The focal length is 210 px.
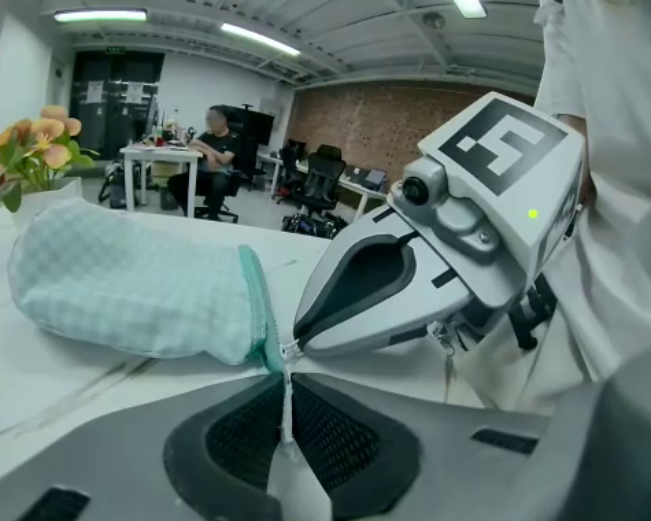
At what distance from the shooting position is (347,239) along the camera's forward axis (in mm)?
152

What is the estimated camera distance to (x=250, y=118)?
3777mm

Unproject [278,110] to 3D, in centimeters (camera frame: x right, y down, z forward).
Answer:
(-94.3, -350.6, 415.8)

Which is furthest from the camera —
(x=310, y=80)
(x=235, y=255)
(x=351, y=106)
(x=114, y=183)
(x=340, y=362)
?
(x=310, y=80)

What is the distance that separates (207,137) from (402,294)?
2.418 m

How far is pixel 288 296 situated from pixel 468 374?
0.198 meters

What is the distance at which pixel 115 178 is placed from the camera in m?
1.633

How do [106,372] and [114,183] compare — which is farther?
[114,183]

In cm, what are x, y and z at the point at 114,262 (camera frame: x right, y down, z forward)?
(-14.4, -0.1, 9.8)

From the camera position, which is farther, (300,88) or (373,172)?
(300,88)

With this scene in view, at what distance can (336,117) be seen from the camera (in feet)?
11.026

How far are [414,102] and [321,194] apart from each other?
1.800 m

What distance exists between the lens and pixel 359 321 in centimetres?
11.7

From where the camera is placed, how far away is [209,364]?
10.2 centimetres

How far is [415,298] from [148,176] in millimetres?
3654

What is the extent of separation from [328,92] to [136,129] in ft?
11.735

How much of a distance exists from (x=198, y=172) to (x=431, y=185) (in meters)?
2.039

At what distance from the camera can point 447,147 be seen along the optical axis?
4.45 inches

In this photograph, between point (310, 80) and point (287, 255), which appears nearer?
point (287, 255)

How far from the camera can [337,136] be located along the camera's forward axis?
336.6 centimetres

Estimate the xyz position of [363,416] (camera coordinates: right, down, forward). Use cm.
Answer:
(1.5, 5.1, 5.9)

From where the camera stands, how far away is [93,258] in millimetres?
84

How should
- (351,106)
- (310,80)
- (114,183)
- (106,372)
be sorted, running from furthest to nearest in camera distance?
1. (310,80)
2. (351,106)
3. (114,183)
4. (106,372)
